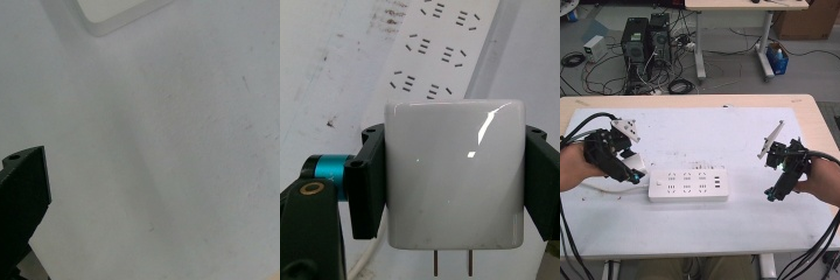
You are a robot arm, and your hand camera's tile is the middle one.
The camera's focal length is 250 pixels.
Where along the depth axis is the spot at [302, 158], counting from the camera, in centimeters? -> 27.5 centimeters
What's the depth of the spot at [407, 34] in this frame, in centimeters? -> 25.7 centimeters
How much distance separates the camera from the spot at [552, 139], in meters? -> 0.264 meters
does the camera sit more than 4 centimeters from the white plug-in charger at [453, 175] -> Yep
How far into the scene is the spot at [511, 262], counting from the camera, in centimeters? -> 25.0 centimeters
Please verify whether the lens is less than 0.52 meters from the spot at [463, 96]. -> Yep
